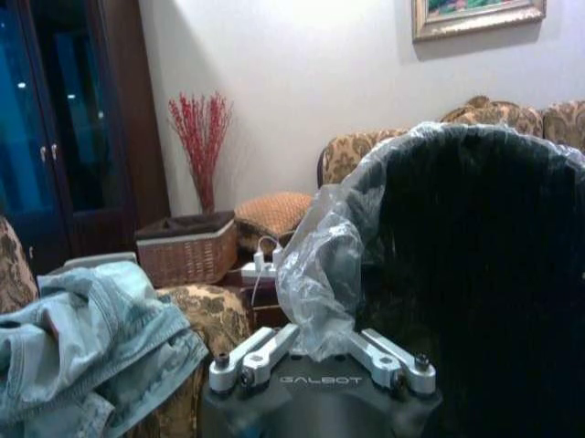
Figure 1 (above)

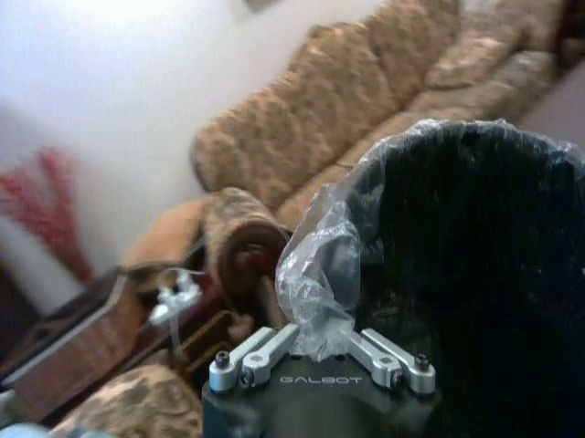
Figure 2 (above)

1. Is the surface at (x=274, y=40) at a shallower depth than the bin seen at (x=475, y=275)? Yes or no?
No.
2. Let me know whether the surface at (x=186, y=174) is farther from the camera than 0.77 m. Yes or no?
Yes.
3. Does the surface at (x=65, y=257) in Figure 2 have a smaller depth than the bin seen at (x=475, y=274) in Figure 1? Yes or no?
No.
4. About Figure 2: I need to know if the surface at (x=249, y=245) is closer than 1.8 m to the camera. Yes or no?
Yes.
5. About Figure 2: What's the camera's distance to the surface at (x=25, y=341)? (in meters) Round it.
Around 1.2 m.
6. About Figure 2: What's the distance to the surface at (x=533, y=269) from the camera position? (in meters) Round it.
Around 0.2 m.
